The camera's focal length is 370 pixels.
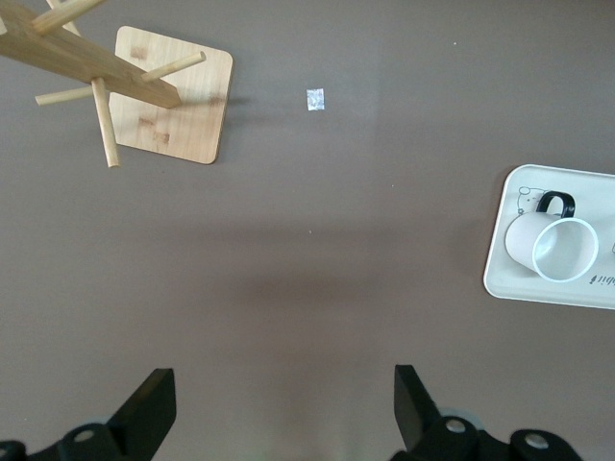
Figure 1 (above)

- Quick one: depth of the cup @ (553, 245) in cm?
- 60.1 centimeters from the camera.
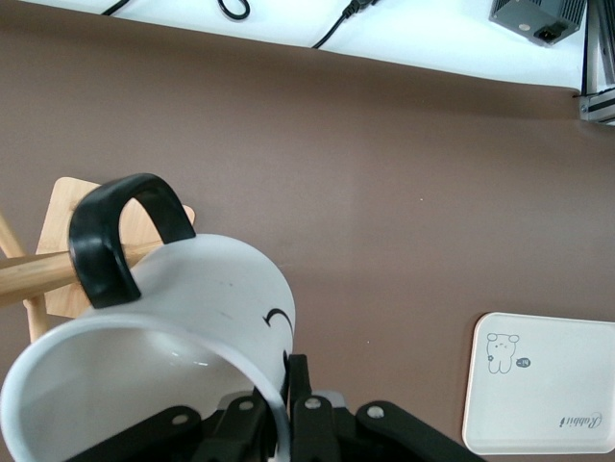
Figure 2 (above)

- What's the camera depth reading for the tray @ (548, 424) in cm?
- Somewhere near 60.3 centimeters.
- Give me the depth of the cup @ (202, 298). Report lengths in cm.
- The depth is 12.4 centimeters.
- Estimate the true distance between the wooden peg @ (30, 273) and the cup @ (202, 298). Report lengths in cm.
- That's roughly 13.4 centimeters.
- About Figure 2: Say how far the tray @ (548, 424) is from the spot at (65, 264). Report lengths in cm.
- 72.0 centimeters
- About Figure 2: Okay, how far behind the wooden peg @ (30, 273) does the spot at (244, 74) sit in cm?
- Estimated 28.9 centimeters.
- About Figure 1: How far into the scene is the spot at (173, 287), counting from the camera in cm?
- I'd say 59.4 centimeters.
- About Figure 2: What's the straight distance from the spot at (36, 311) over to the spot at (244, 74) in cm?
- approx 35.6 centimeters
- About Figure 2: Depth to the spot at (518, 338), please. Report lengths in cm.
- Its depth is about 58.7 centimeters.
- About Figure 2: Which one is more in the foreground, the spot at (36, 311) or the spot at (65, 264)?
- That would be the spot at (65, 264).
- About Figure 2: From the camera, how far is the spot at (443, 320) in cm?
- Approximately 55.7 centimeters.
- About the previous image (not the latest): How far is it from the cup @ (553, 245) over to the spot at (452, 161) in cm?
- 22.3 centimeters or so.
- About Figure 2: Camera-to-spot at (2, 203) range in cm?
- Close to 42.4 centimeters.
